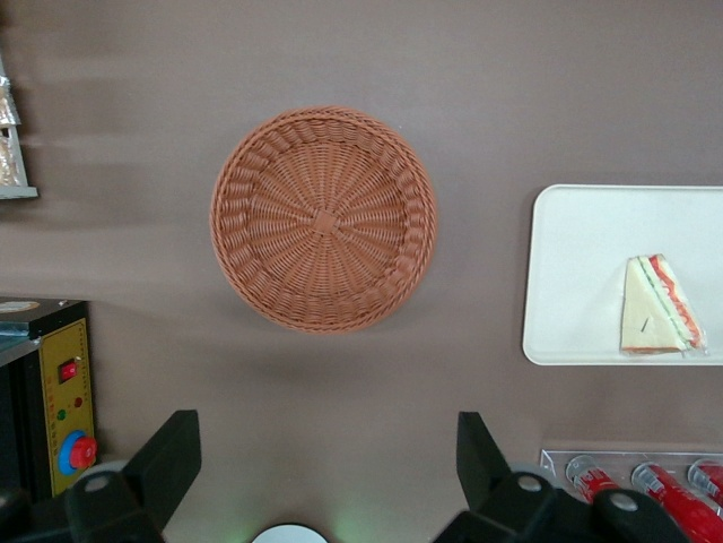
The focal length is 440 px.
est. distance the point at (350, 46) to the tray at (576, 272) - 448 millimeters
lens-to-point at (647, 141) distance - 608 millimeters
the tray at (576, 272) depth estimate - 639 millimeters
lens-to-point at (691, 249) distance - 636 millimeters
